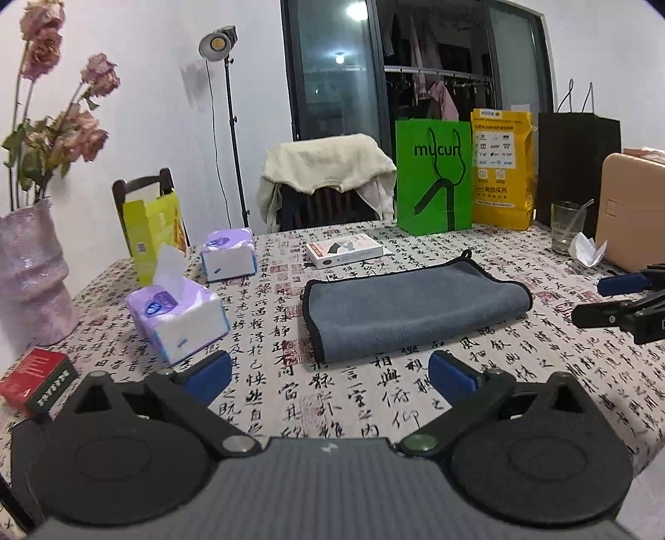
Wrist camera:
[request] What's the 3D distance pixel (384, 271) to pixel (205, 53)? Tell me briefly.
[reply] Best guess: 1.59 m.
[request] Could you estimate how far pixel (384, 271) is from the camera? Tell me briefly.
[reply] Close to 0.54 m.
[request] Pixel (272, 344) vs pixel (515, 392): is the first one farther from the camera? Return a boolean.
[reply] true
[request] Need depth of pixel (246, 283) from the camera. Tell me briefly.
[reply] Close to 0.54 m.
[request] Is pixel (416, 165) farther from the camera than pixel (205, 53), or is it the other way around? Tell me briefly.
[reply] pixel (205, 53)
